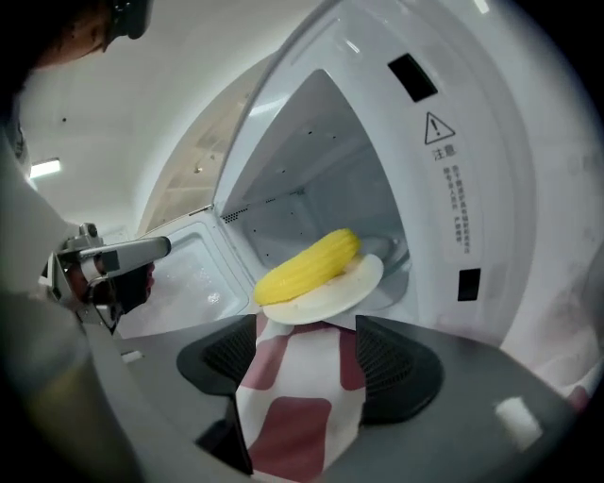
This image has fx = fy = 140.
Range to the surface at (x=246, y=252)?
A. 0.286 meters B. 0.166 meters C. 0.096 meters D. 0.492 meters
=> A. 0.286 meters
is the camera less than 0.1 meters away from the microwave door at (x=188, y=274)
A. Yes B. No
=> B. No
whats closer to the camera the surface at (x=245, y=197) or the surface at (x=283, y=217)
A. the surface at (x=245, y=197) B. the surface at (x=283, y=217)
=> A. the surface at (x=245, y=197)
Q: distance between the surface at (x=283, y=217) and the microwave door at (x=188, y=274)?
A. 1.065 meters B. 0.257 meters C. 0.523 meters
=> B. 0.257 meters
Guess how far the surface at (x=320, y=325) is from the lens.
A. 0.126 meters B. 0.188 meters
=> B. 0.188 meters
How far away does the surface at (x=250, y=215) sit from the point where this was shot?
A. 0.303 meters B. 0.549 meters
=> A. 0.303 meters
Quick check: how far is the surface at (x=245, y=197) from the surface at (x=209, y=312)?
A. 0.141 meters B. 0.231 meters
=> B. 0.231 meters
